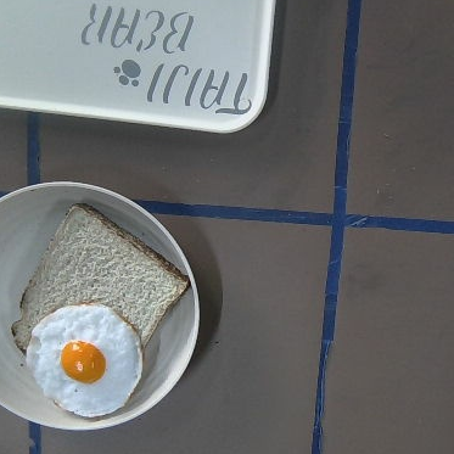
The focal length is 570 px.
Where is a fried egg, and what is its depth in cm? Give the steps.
Location: (84, 351)
Endpoints: (39, 322), (132, 392)
Span in pixels = √((132 − 39)² + (392 − 322)²) = 116 px
Real span ≈ 9.1 cm
Distance = focal length × real span ÷ span in pixels = 570 × 9.1 ÷ 116 = 44.7 cm
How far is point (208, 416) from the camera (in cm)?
48.8
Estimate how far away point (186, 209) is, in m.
0.457
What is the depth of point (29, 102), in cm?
43.7
